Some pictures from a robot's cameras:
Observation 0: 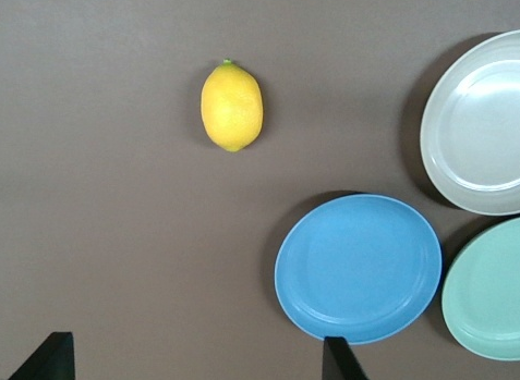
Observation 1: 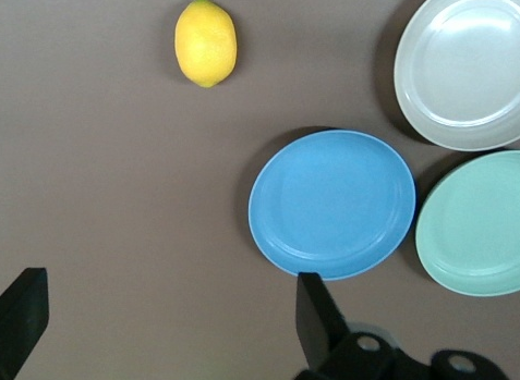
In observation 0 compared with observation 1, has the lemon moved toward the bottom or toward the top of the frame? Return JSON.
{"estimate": "toward the bottom"}
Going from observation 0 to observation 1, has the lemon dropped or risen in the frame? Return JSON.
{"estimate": "risen"}
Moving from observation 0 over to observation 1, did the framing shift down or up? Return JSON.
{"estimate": "down"}
